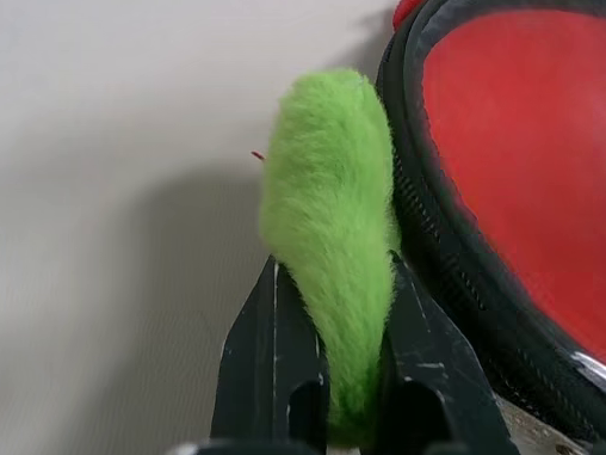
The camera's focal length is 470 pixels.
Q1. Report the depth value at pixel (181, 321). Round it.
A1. Around 10 centimetres.

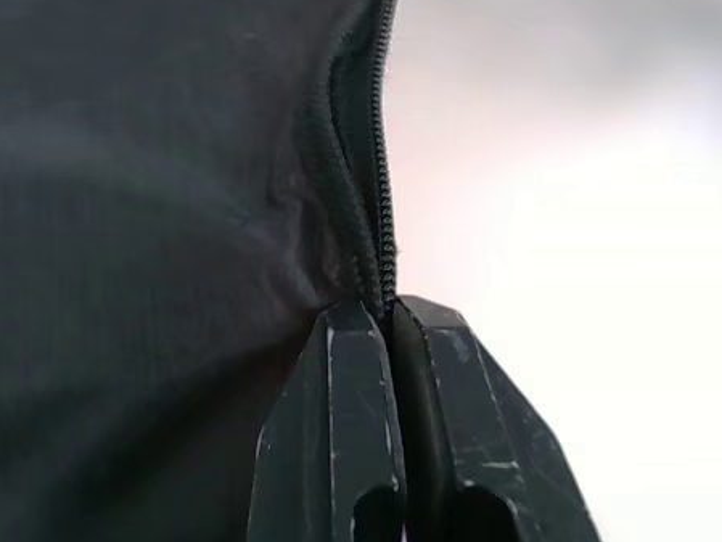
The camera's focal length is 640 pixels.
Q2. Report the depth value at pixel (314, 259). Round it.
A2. Around 11 centimetres.

